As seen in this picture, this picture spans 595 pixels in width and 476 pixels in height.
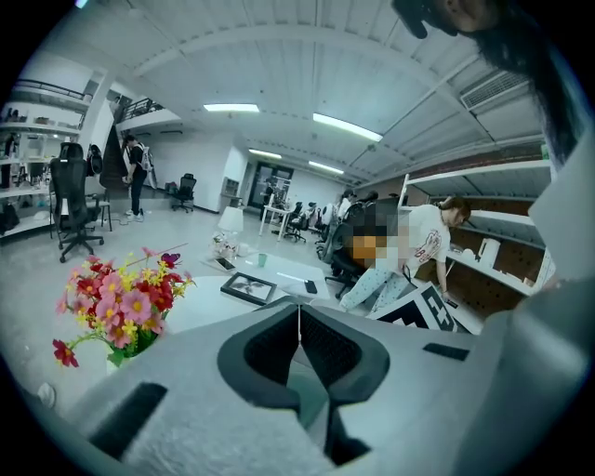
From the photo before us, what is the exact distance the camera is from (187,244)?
188.5 centimetres

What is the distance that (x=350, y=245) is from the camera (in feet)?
6.748

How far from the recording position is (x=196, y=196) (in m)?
3.943

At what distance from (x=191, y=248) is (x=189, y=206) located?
116.02 inches

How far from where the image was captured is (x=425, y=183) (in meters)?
1.508

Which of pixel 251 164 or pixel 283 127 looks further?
pixel 251 164

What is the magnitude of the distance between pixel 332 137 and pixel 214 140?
3.693 metres

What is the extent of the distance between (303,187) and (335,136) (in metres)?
2.145

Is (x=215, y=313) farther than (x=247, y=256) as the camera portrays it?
No

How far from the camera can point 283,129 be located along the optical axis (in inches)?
127.71

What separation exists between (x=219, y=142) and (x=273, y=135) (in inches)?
70.62

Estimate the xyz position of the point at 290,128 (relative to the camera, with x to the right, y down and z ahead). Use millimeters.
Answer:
(-193, -2818, 3117)

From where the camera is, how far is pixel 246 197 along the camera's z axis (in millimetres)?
5062

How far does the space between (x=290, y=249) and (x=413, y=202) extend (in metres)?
2.838

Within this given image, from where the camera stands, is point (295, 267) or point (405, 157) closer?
point (295, 267)

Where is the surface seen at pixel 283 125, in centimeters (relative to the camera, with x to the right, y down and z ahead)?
(-37.8, -285.6, 301.1)

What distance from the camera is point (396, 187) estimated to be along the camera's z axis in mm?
3172

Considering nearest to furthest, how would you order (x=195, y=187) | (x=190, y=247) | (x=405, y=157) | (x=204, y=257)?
(x=204, y=257)
(x=190, y=247)
(x=405, y=157)
(x=195, y=187)

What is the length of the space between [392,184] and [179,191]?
6324mm

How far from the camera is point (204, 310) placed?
28.2 centimetres

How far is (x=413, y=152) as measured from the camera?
2.296 meters

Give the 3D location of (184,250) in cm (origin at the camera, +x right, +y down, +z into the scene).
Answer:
(-162.7, 19.2, 169.7)

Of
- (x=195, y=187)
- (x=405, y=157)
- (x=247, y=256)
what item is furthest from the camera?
(x=195, y=187)
